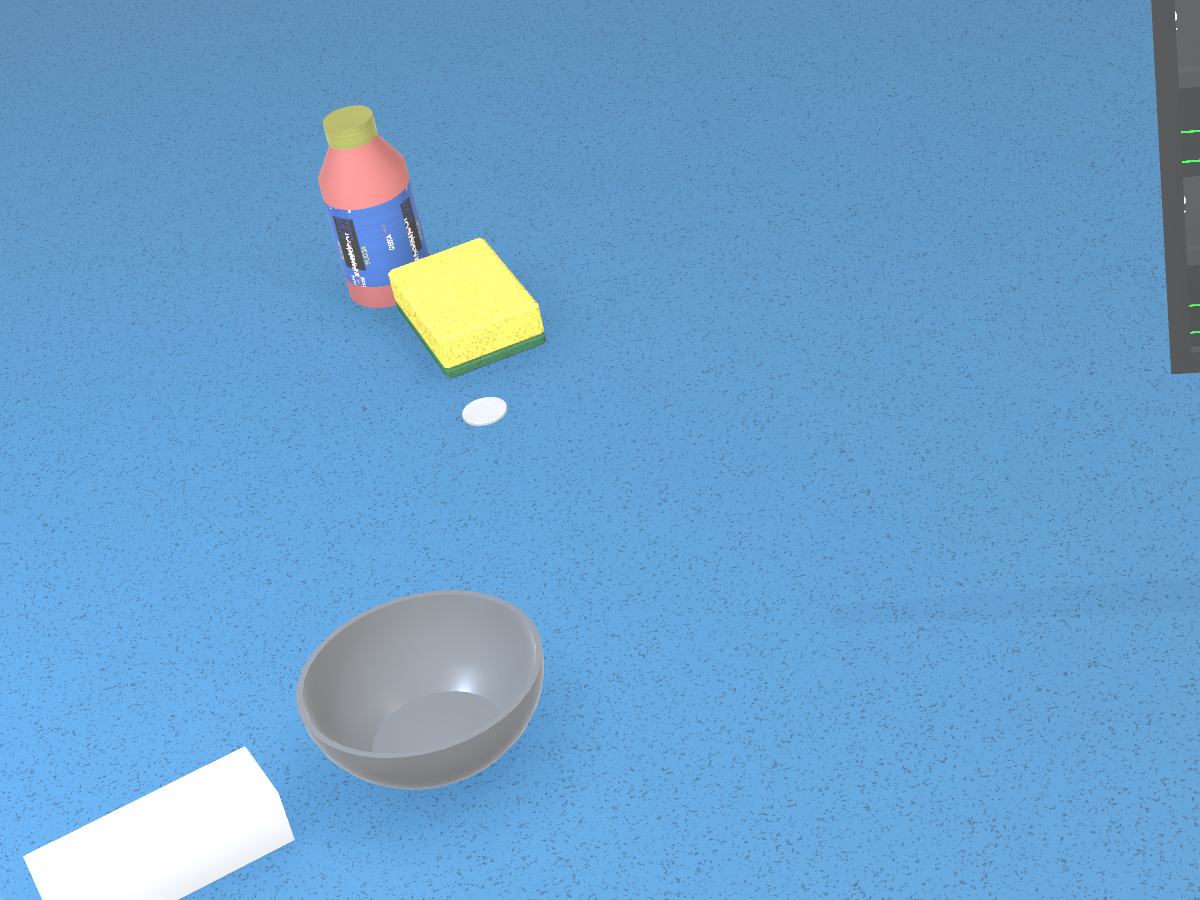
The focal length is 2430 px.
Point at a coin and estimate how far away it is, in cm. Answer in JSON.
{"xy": [484, 411], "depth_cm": 136.5}
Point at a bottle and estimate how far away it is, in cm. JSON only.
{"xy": [368, 205], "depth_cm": 144.1}
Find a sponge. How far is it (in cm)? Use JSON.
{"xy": [467, 307], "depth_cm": 141.0}
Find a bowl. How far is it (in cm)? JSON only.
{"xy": [423, 688], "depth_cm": 116.9}
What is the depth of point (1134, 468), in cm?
122.1
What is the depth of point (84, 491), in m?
1.375
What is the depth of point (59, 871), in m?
1.072
